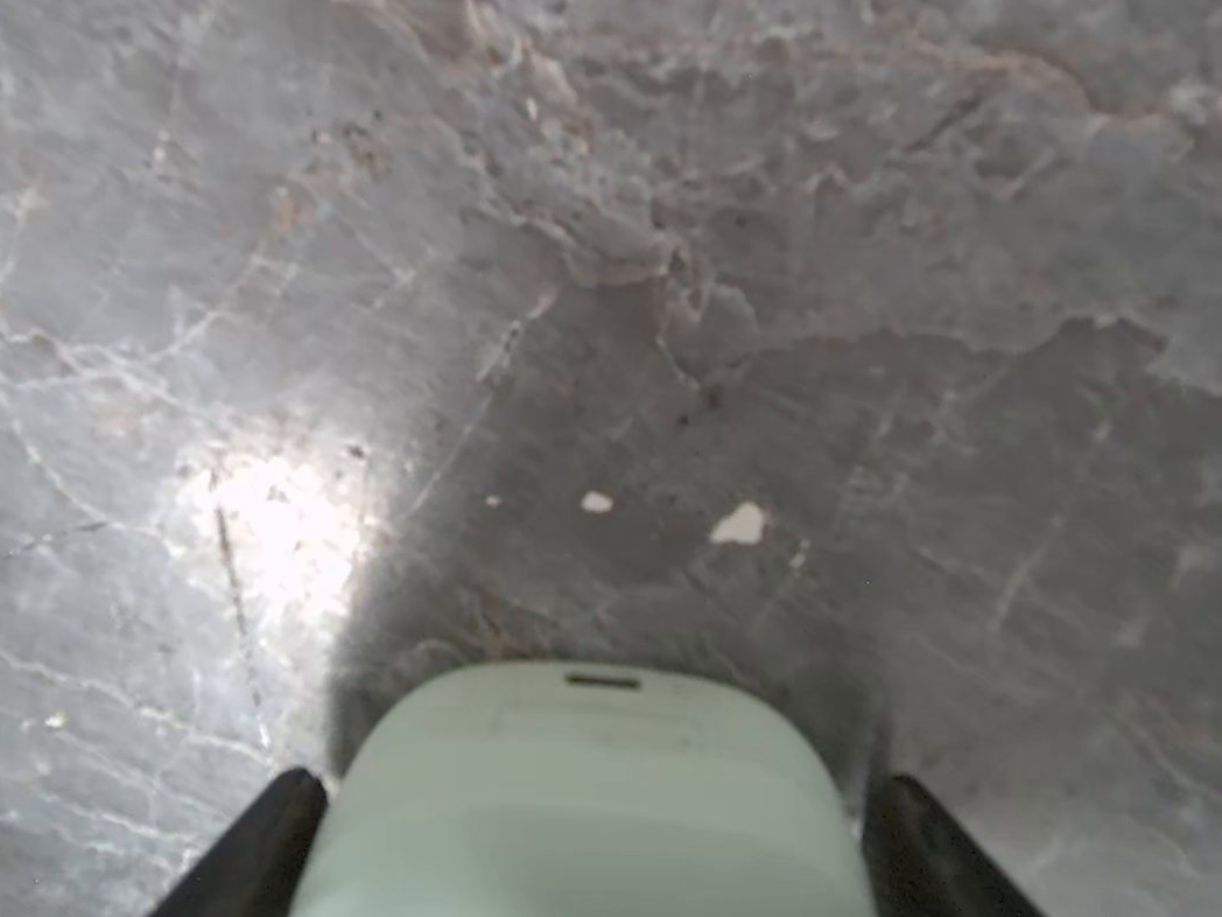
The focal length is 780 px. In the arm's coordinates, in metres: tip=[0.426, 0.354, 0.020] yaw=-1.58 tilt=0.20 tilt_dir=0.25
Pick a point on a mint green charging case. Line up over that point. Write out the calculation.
Mint green charging case: at (585, 896)
Where the gripper would land: (592, 812)
Error right in the image: about 0.000 m
Error up in the image: about 0.010 m, after correcting for the viewing angle (in raw pixels, the point is below the landing spot)
Image right, in the arm's axes = (cos(yaw), sin(yaw)) = (cos(-1.58), sin(-1.58)) = (-0.009, -1.000)
Image up, in the arm's axes = (-sin(yaw), cos(yaw)) = (1.000, -0.009)
Move = error right * image right + error up * image up = 0.000 * (-0.009, -1.000) + 0.010 * (1.000, -0.009) = (0.010, 0.000) m
Goal = tip + move = (0.426, 0.354) + (0.010, 0.000) = (0.436, 0.354) m
Distance to move = sqrt(0.010^2 + 0.000^2) = 0.010 m
Already lined up (within 0.02 m)? 0.010 < 0.02, so yes
